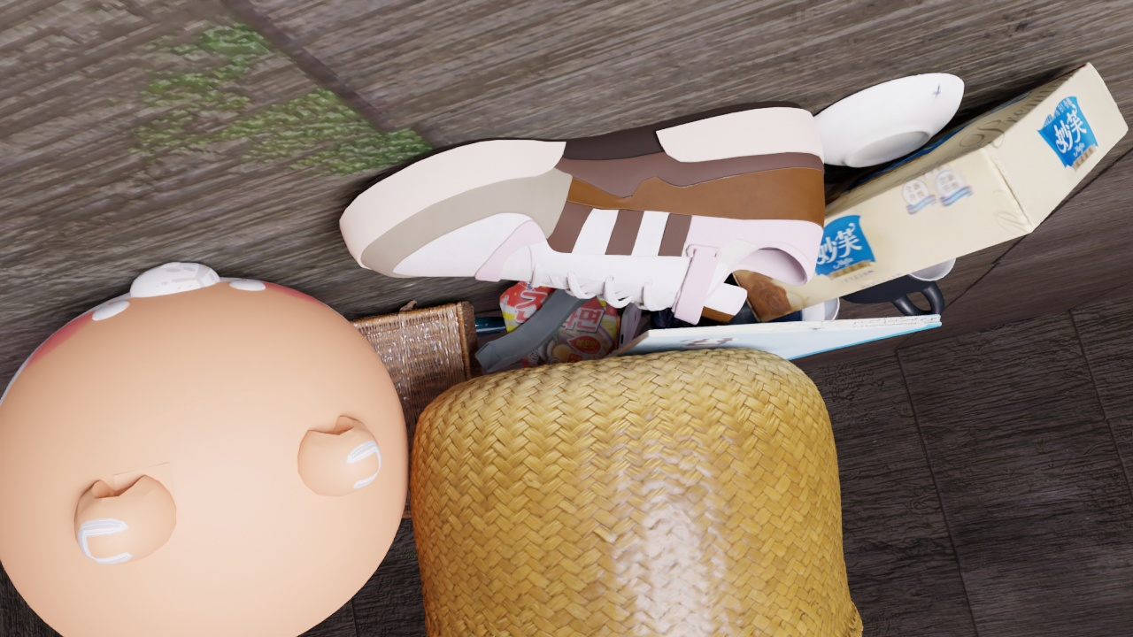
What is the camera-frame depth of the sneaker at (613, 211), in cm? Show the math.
Edge pixels: (350, 253), (824, 189)
True span across the line of sight ≈ 28.8 cm
Span in the image = √((824 − 350)² + (253 − 189)²) = 478 px
Focal length ≈ 810 px
Distance from the camera = focal length × true span ÷ span in the image = 810 × 28.8 ÷ 478 = 48.8 cm
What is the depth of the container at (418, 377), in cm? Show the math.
Edge pixels: (354, 321), (410, 442)
True span across the line of sight ≈ 12.4 cm
Span in the image = √((410 − 354)² + (442 − 321)²) = 133 px
Distance from the camera = focal length × true span ÷ span in the image = 810 × 12.4 ÷ 133 = 75.5 cm
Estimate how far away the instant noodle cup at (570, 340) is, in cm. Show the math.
Edge pixels: (502, 317), (620, 317)
True span across the line of sight ≈ 11.3 cm
Span in the image = 620 − 502 = 118 px
Distance from the camera = focal length × true span ÷ span in the image = 810 × 11.3 ÷ 118 = 77.6 cm
